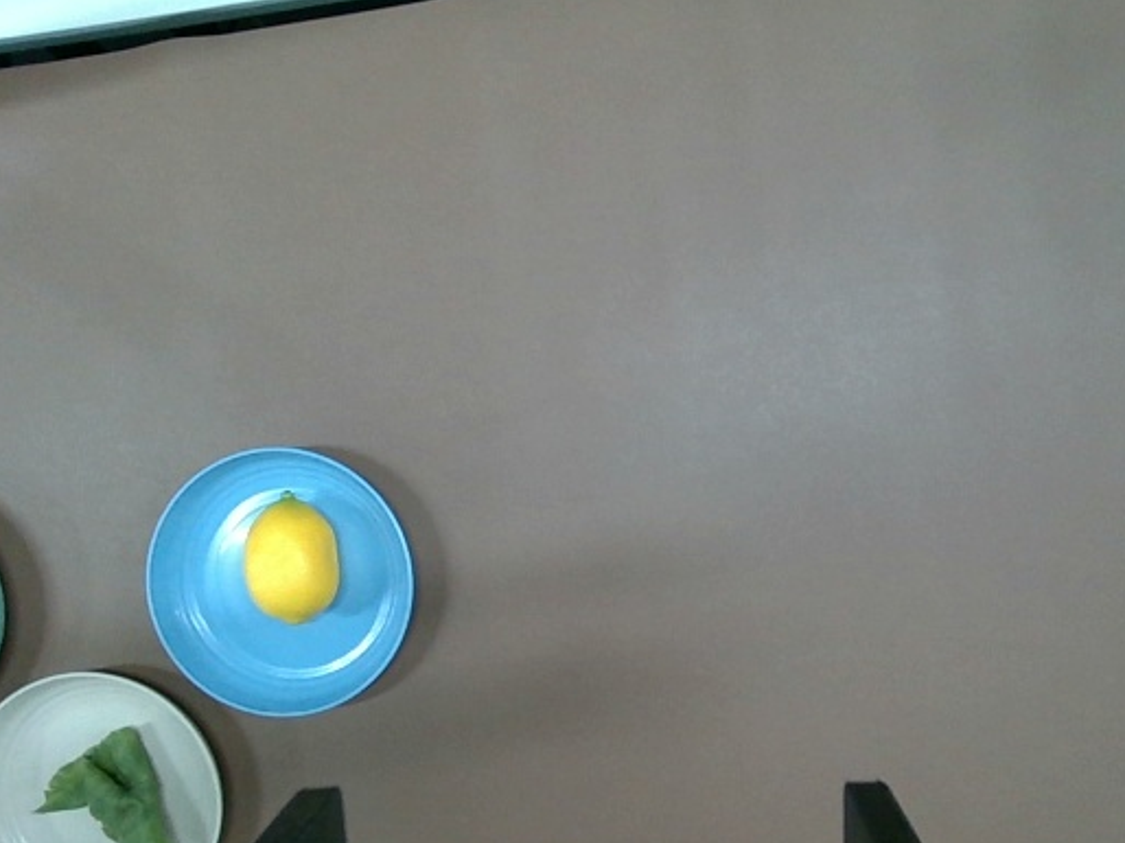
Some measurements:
After turning this image a quarter turn clockwise, is the crinkled green lettuce below or above the lemon?
A) below
B) above
B)
If the crinkled green lettuce were pushed to the right in the image, would it end up nearer the photo's centre?
A) no
B) yes
B)
Could a hand that only just wraps around the blue plate at pixel x=270, y=668 manage to wrap around the lemon?
A) yes
B) no
A)
If you crop this photo a little at a time from the top edge, which of the lemon or the crinkled green lettuce gets cut off first?
A) the crinkled green lettuce
B) the lemon
B)
Is a small rightward camera yaw a good way to centre the lemon?
A) no
B) yes
A)
